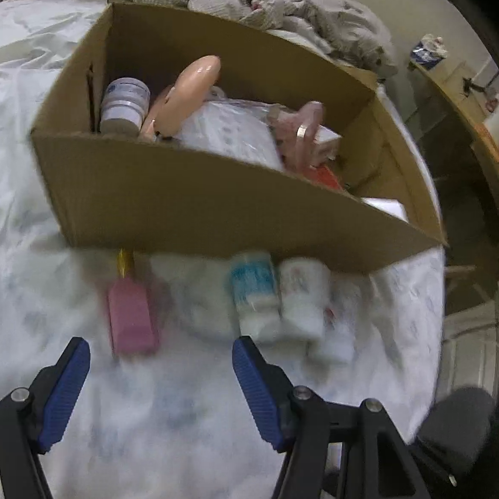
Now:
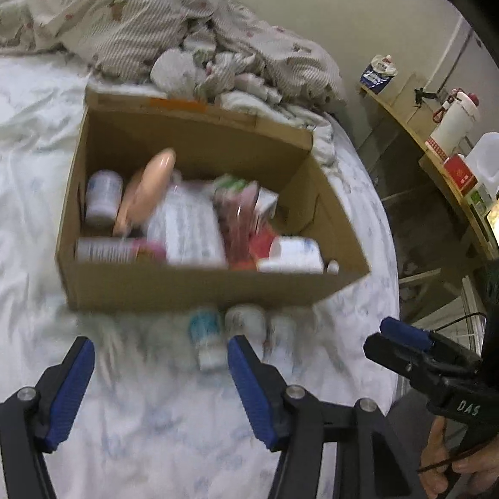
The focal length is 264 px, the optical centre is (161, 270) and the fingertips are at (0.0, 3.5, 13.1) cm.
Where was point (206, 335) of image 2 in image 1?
[254, 293]
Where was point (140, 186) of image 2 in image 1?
[174, 88]
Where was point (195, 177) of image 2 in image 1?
[242, 98]
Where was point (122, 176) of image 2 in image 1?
[151, 89]
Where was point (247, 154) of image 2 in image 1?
[304, 84]
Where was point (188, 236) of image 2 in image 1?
[236, 150]
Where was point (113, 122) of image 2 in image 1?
[143, 18]
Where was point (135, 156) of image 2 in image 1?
[168, 69]
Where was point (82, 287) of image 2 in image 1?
[76, 200]
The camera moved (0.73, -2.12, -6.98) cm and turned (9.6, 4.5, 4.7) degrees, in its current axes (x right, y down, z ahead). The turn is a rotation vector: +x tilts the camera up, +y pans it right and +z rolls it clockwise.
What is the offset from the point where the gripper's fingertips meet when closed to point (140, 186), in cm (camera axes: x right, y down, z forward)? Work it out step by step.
In image 1: (174, 88)
Lens distortion: too large to triangulate
Estimated depth ≈ 24.5 cm
Right of the camera ≈ -2.0 cm
Down from the camera ≈ -8.2 cm
Offset = (right, down, depth) - fingertips = (-2.0, -8.2, 24.5) - (0.0, 3.5, 13.1) = (-2.0, -11.7, 11.4) cm
If I closed now, would that point be between the fingertips? no
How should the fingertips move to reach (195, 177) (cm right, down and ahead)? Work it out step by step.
In image 1: (242, 98)
Lens distortion: too large to triangulate
Estimated depth ≈ 32.9 cm
Right of the camera ≈ 4.4 cm
Down from the camera ≈ -12.2 cm
Offset = (right, down, depth) - fingertips = (4.4, -12.2, 32.9) - (0.0, 3.5, 13.1) = (4.4, -15.7, 19.8) cm
If I closed now, would that point be between the fingertips? no
